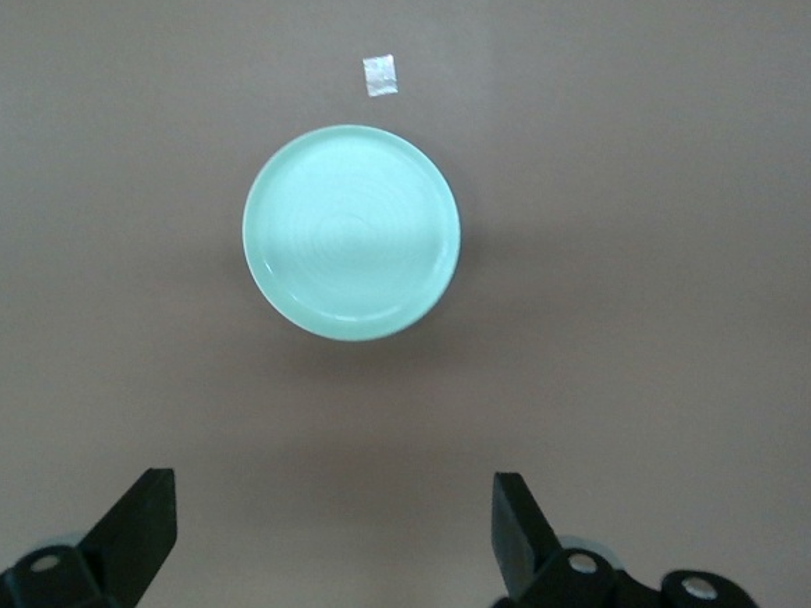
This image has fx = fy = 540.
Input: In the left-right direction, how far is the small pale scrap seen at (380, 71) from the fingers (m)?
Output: Right 0.018 m
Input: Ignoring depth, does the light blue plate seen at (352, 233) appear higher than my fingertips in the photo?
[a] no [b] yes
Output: b
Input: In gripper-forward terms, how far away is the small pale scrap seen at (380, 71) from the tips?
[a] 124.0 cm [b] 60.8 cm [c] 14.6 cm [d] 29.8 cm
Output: d
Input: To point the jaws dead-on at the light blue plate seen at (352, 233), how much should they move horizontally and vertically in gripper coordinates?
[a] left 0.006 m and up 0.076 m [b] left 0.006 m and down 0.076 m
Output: a
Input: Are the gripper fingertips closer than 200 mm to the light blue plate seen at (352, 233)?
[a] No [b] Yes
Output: a
